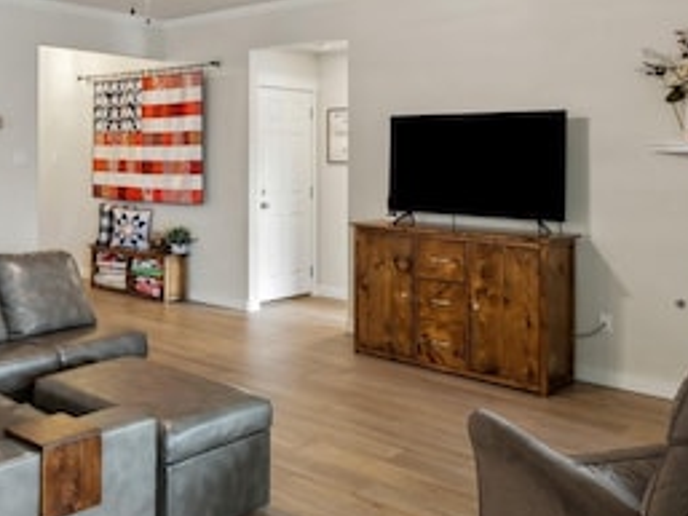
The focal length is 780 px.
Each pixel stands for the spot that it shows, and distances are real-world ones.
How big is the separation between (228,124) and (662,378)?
369cm

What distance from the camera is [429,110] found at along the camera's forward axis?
5.73 meters

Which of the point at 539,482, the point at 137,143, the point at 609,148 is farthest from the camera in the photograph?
the point at 137,143

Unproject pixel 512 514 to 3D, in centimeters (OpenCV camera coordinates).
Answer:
(44, 71, 254)

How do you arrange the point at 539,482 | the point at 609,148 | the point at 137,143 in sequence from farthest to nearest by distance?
the point at 137,143 → the point at 609,148 → the point at 539,482

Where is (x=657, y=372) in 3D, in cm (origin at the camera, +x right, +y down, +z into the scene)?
(173, 61, 523)

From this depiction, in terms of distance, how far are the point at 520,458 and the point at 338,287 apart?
525cm

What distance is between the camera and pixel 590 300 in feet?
17.6

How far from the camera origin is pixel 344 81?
739 centimetres

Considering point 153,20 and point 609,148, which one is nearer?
point 609,148

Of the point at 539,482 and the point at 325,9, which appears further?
the point at 325,9

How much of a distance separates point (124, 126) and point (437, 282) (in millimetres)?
3713

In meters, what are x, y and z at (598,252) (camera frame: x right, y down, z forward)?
(1.48, -0.08, 5.30)

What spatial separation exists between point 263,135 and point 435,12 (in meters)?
1.92

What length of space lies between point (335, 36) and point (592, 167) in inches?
82.7

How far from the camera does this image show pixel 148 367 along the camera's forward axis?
3.40m

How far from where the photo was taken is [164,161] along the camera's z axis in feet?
23.3

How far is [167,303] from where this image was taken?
23.4 feet

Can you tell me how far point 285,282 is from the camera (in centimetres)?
738

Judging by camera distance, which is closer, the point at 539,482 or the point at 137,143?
the point at 539,482

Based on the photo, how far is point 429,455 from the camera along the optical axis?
157 inches

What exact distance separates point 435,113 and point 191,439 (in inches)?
138

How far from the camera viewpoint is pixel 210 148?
6.93 m
